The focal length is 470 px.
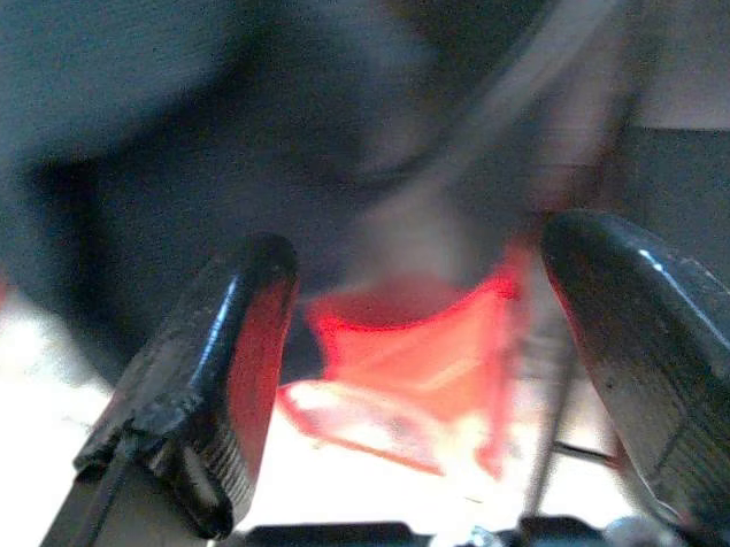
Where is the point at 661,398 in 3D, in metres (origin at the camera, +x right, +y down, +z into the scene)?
(0.042, 0.018, 0.065)

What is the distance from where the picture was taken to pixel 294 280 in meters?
0.094

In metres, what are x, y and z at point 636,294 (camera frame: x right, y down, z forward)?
(0.041, 0.003, 0.070)

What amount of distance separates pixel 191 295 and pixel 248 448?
0.96 inches

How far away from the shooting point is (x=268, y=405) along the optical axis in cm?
7.9

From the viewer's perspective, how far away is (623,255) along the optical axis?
74 millimetres

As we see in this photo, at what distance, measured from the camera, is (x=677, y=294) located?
0.209 ft

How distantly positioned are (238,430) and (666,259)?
6.8 centimetres

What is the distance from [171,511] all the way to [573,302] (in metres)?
0.076

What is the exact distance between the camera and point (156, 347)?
6.3 centimetres

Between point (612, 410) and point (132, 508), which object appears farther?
point (612, 410)

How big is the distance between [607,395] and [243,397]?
61 millimetres

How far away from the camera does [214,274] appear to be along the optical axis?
74mm

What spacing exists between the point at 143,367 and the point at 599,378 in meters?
0.074

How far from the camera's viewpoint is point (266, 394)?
0.078m

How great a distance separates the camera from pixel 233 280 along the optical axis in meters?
0.072

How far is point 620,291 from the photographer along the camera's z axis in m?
0.074

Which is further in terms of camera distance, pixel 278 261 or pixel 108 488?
pixel 278 261

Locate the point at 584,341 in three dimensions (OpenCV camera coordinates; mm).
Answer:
(42, 13, 88)
